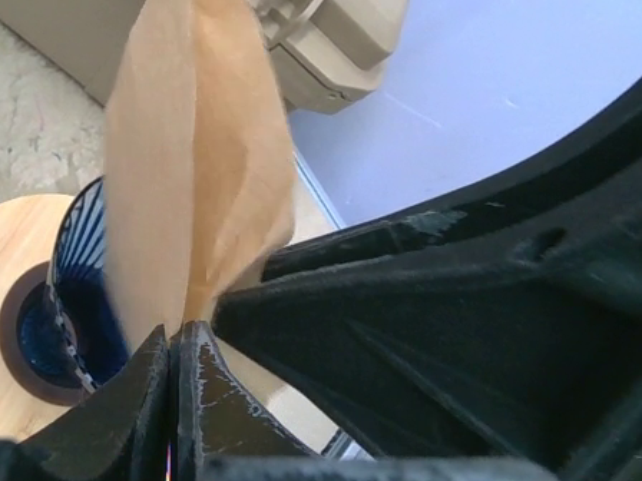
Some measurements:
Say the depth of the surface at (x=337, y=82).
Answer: approximately 13.7 in
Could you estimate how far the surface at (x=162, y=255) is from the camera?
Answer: approximately 5.2 in
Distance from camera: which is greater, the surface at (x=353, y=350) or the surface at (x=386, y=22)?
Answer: the surface at (x=386, y=22)
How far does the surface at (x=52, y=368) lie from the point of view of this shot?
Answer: approximately 9.0 in
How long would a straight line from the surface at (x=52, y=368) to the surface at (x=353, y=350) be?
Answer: approximately 5.9 in
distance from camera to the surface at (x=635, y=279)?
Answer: approximately 4.1 in
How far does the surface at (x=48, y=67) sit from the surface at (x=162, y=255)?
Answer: approximately 14.0 in
